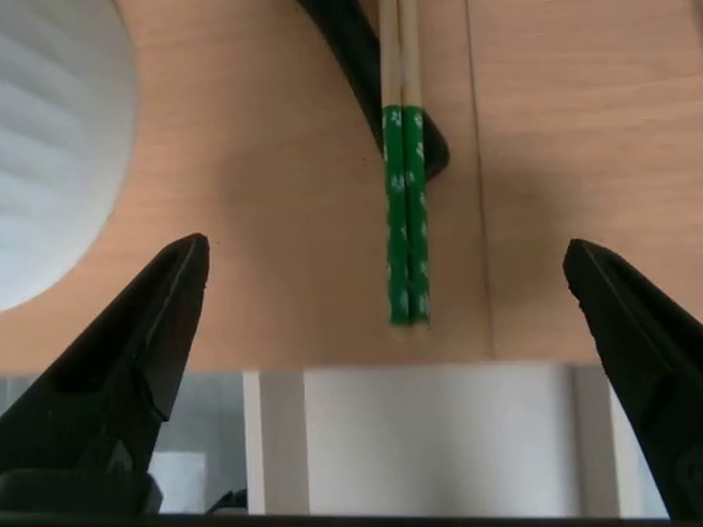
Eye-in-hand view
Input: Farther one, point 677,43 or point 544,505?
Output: point 544,505
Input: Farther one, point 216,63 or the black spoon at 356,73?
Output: point 216,63
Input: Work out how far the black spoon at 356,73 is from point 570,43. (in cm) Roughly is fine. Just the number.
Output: 9
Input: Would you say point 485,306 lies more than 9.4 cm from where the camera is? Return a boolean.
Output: True
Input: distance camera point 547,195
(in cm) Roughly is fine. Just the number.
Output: 19
